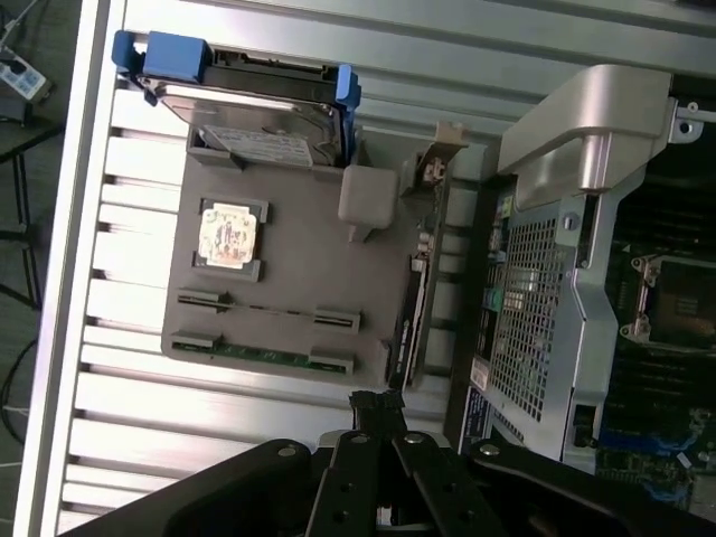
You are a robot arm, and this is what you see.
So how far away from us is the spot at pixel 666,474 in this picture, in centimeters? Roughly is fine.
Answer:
36
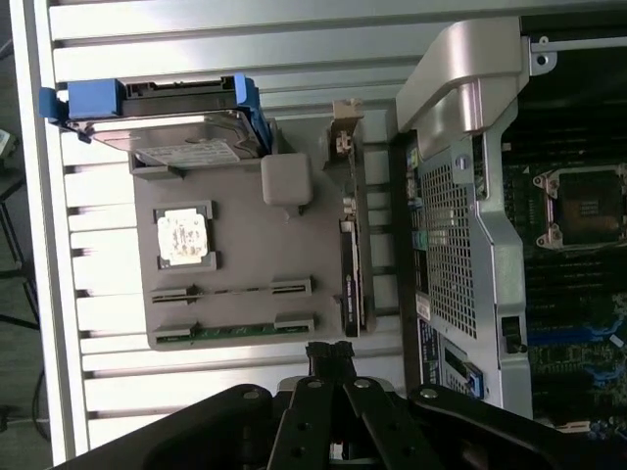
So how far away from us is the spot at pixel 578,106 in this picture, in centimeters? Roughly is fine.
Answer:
34
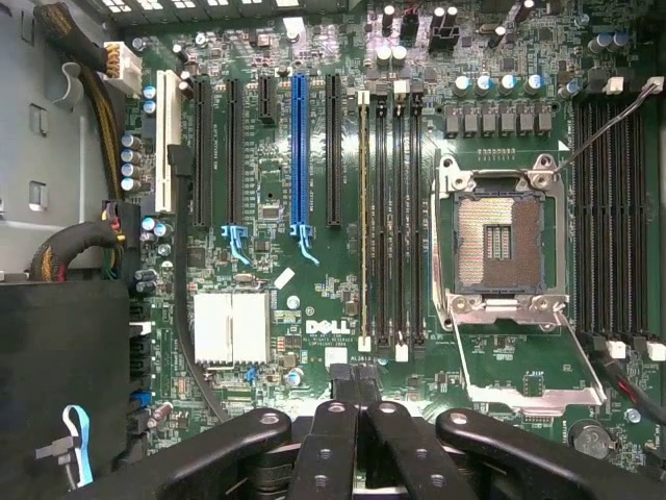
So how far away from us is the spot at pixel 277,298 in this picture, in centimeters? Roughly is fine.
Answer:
25
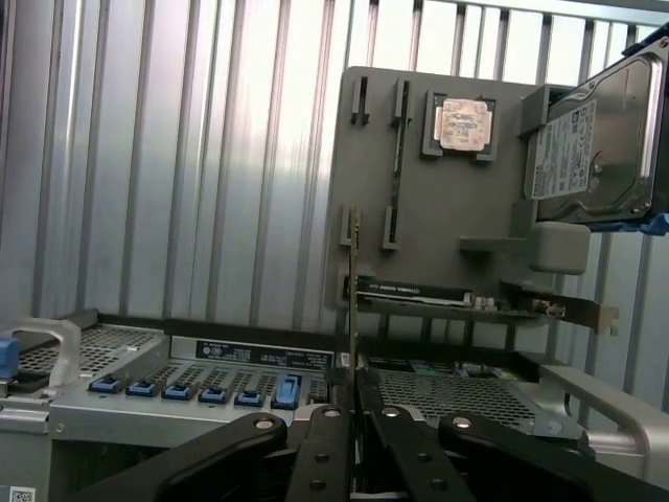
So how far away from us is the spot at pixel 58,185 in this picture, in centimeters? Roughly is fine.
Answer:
37
